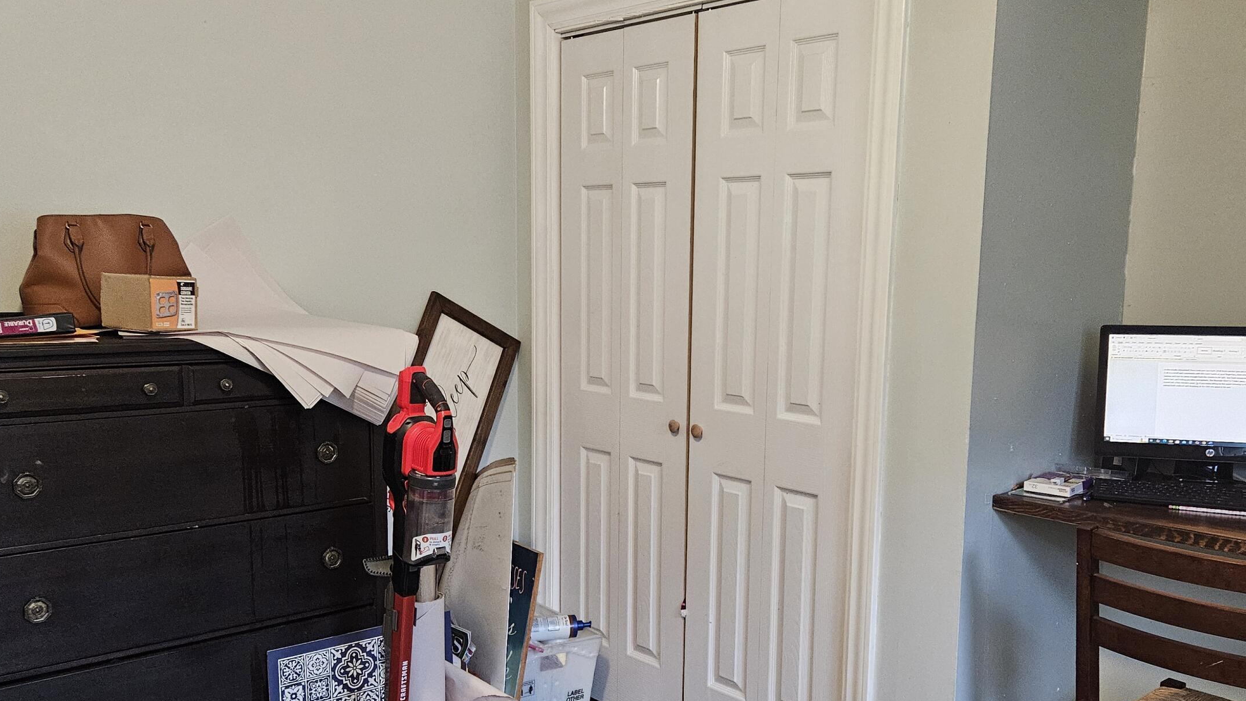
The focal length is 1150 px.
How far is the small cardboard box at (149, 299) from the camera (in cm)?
257.4
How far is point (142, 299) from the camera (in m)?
2.520
